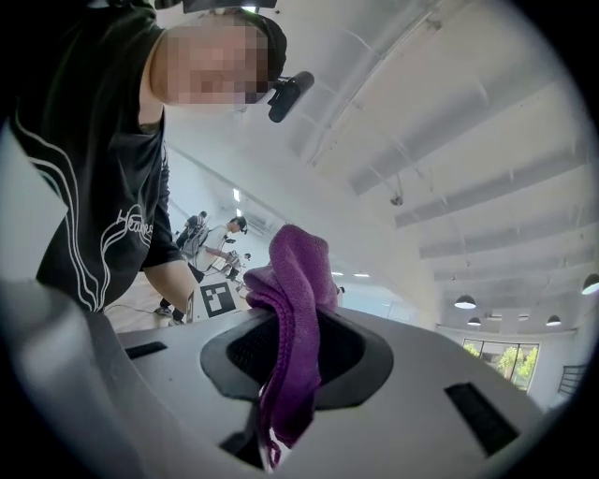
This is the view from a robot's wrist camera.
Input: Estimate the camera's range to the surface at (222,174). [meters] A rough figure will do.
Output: 2.36 meters
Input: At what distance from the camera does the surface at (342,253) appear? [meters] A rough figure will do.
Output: 3.02 meters
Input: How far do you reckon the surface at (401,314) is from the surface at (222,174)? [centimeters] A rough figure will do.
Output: 707 centimeters
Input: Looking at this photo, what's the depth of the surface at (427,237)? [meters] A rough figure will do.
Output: 3.15 meters
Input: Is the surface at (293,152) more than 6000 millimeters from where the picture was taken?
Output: no
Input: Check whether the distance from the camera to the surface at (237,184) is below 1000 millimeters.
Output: no
